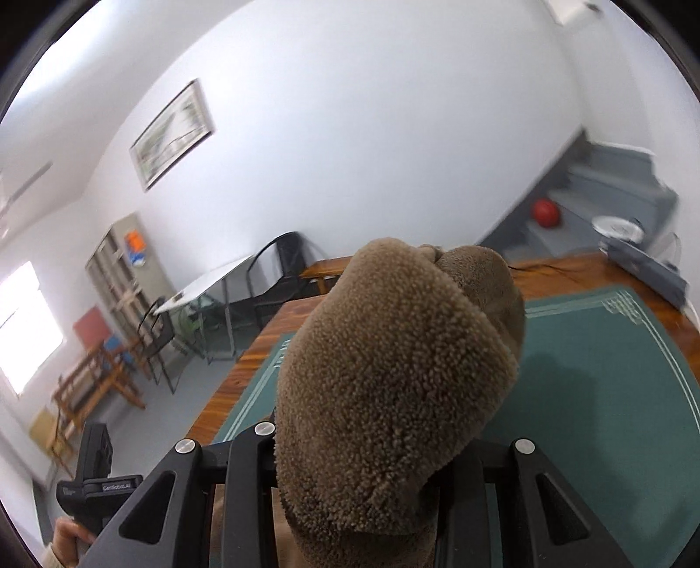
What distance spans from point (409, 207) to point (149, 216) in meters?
2.669

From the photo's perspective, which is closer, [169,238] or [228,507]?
[228,507]

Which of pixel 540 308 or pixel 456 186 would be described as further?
pixel 456 186

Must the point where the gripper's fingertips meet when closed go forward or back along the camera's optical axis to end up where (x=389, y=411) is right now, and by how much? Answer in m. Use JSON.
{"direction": "back", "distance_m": 0.075}

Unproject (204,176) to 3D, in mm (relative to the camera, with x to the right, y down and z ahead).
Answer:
(-1255, -1095, 1837)

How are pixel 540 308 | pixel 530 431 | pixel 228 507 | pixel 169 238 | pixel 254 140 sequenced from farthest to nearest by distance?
pixel 169 238
pixel 254 140
pixel 540 308
pixel 530 431
pixel 228 507

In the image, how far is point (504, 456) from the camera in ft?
0.202

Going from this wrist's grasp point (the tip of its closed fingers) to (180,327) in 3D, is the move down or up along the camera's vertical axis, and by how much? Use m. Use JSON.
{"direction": "down", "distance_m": 0.192}

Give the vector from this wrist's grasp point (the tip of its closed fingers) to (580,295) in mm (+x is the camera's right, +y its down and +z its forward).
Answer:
(435, -55, 249)

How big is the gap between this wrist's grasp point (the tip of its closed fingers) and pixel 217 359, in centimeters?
247.9

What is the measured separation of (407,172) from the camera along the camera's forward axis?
61.01 inches

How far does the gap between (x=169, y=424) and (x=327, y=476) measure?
2.317 metres

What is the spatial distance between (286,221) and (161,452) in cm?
200.9

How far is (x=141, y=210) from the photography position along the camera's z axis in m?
2.184

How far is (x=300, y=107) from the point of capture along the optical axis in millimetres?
1414

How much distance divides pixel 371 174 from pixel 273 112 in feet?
2.765

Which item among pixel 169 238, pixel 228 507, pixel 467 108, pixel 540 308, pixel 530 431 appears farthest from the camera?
pixel 169 238

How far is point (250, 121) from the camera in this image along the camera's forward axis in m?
1.516

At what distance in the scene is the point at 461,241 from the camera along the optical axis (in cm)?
173.3

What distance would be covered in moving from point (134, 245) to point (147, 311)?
30.74 inches

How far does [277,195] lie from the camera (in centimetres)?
182.1

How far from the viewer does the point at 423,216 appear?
169.5 cm

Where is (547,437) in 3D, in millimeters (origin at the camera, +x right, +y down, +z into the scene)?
(225, 153, 221)

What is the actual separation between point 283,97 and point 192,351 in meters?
2.590

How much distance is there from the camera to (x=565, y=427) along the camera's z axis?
8.58 inches

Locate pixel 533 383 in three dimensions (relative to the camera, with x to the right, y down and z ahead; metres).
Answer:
(0.244, 0.107, 0.293)

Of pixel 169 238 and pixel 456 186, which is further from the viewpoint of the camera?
pixel 169 238
